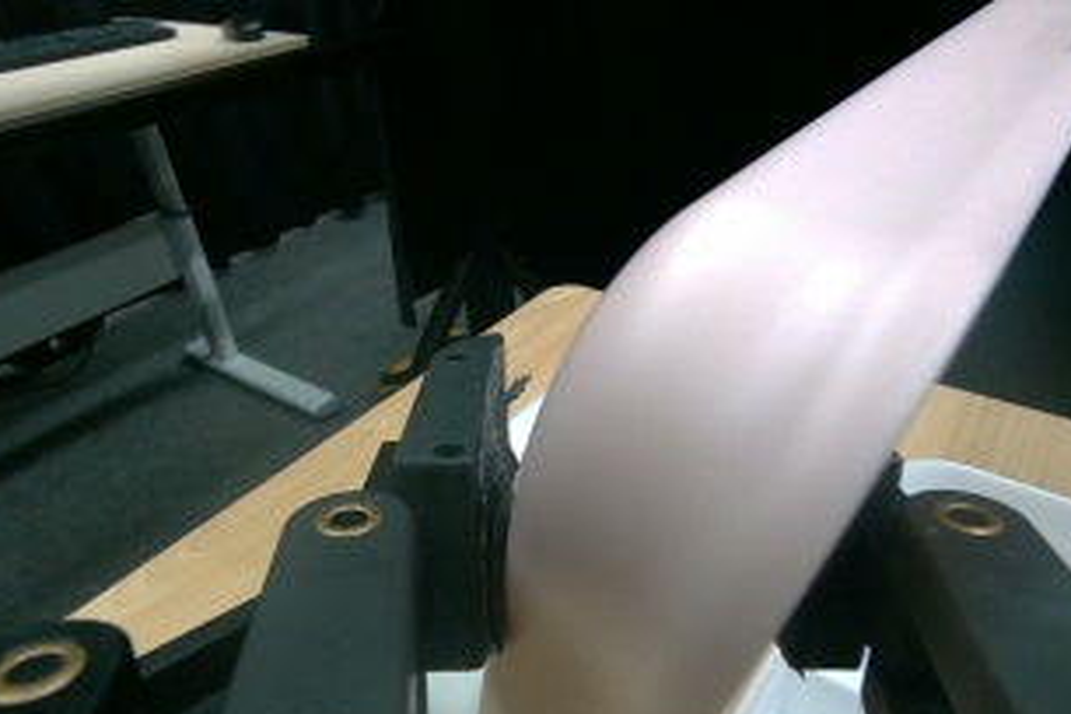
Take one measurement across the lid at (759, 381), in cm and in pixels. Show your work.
Real size ≈ 3.1 cm
Opposite edges: (611, 289), (884, 459)
Apparent size = √((884 − 611)² + (459 − 289)²) = 322 px
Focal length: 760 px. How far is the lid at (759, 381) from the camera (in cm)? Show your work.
Depth = focal length × real size / apparent size = 760 × 3.1 / 322 = 7.3 cm
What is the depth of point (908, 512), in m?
0.079
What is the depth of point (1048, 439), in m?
0.470
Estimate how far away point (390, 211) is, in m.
1.473
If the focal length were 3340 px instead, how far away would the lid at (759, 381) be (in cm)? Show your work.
Depth = focal length × real size / apparent size = 3340 × 3.1 / 322 = 32.2 cm
